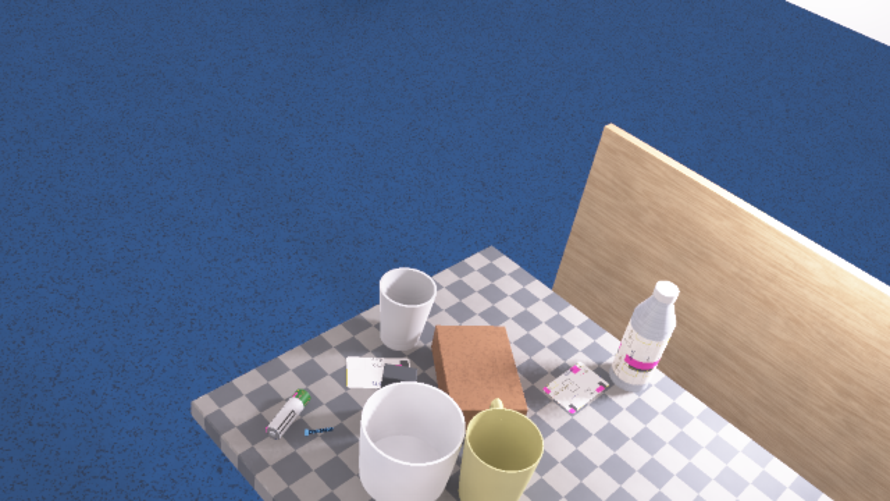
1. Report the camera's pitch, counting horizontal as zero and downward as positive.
Approx. 39°
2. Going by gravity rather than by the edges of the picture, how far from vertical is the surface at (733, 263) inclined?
Approx. 0°
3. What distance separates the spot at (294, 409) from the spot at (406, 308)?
Approx. 19.2 cm
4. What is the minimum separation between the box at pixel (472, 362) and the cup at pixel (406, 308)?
Approx. 1.4 cm
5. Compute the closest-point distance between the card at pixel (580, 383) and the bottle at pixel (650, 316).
Approx. 0.9 cm
